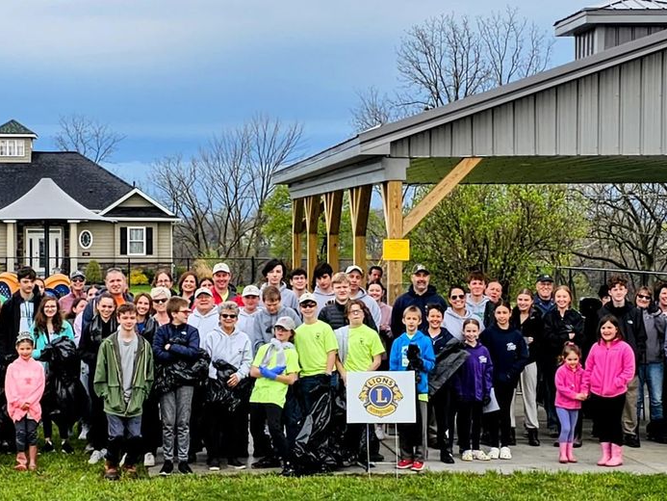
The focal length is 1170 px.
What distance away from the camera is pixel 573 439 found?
10.7 metres

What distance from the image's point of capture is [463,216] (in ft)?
87.5

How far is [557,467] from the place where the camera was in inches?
406

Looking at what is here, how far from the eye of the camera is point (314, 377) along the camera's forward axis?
9864mm

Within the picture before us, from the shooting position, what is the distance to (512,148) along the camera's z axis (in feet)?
43.5

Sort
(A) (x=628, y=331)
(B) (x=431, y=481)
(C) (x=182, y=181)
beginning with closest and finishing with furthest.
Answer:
(B) (x=431, y=481) → (A) (x=628, y=331) → (C) (x=182, y=181)

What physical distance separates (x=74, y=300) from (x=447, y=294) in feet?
53.1

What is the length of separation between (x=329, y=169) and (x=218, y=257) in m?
33.7

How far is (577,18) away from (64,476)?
10.7 meters

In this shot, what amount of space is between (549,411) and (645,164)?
5246 mm

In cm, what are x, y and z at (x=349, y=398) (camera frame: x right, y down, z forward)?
(13, 122, 971)

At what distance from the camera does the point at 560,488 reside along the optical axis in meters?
9.37

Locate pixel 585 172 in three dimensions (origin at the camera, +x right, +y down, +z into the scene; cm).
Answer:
(381, -117, 1809)

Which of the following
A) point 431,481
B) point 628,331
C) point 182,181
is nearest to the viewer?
point 431,481

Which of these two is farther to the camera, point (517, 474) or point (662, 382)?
point (662, 382)

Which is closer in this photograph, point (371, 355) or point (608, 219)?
point (371, 355)

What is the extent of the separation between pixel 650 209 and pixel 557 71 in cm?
2593

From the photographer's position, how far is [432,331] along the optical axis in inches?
410

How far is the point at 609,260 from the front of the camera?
3614 cm

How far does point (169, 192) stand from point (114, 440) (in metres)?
49.7

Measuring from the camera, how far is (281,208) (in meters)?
40.6

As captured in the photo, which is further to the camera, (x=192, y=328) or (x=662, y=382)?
(x=662, y=382)

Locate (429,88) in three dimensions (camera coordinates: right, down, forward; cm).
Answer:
(341, -576, 4203)
